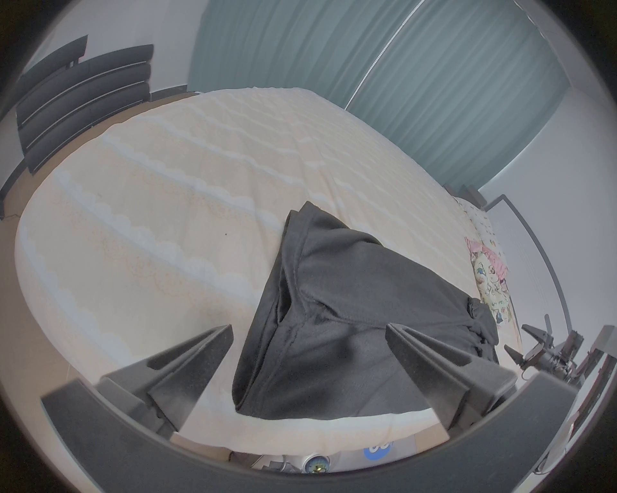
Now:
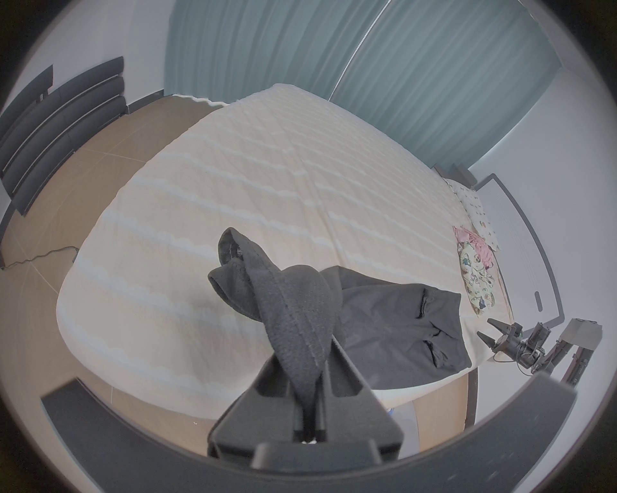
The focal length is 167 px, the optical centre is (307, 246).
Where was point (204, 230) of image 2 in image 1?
[183, 158]
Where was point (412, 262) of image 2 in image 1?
[428, 253]
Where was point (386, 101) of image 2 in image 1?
[400, 116]
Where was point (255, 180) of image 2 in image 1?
[255, 135]
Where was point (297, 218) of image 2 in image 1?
[294, 171]
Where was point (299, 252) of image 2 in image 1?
[290, 200]
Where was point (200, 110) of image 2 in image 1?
hidden
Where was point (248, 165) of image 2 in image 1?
[251, 125]
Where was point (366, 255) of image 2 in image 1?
[375, 228]
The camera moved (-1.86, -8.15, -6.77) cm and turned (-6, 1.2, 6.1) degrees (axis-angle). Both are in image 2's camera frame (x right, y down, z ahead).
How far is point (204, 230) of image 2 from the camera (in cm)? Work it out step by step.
Match in image 1: (183, 158)
Lens distortion: too large to triangulate
Depth ≈ 20.8 cm
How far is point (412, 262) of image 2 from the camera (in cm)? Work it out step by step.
Match in image 1: (428, 253)
Lens distortion: too large to triangulate
Depth ≈ 37.0 cm
